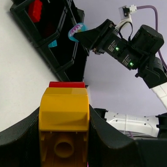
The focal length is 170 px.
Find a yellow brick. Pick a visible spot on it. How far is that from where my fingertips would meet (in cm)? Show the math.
Where the fingertips would meet: pixel (66, 106), depth: about 14.9 cm
Yellow brick: pixel (64, 133), depth: about 10.7 cm
Ahead = object depth - fingertip depth = 10.7 - 14.9 = -4.2 cm
Right of the fingertips: about 0.0 cm
Down from the fingertips: about 1.2 cm
Straight-line distance = sqrt(ahead^2 + right^2 + down^2) = sqrt((-4.2)^2 + 0.0^2 + 1.2^2) = 4.4 cm
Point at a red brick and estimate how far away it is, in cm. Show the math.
Location: (67, 84)
Opposite edges: (49, 84), (84, 85)
Size in the image = sqrt((84 - 49)^2 + (85 - 84)^2) = 35 px
True size: about 3.0 cm
Depth = focal length * true size / size in the image = 170 * 3.0 / 35 = 14.6 cm
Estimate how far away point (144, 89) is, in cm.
86.1
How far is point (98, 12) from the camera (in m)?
0.79
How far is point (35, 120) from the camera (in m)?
0.10
